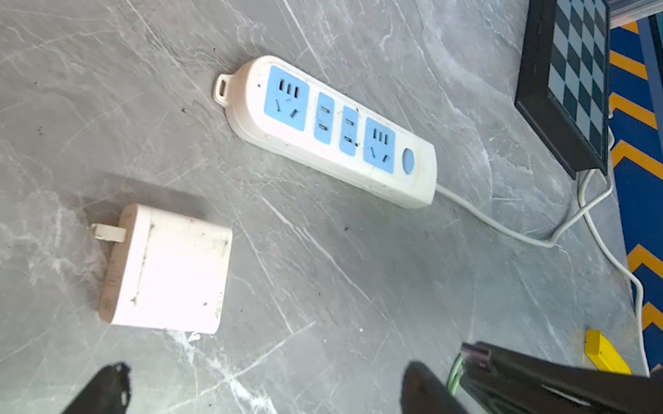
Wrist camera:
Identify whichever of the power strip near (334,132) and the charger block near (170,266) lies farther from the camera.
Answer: Of the two, the power strip near (334,132) and the charger block near (170,266), the farther is the power strip.
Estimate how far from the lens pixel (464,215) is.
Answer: The estimated depth of pixel (464,215) from the camera is 17.6 inches.
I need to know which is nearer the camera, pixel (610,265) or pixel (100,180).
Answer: In the depth comparison of pixel (610,265) and pixel (100,180), the closer one is pixel (100,180).
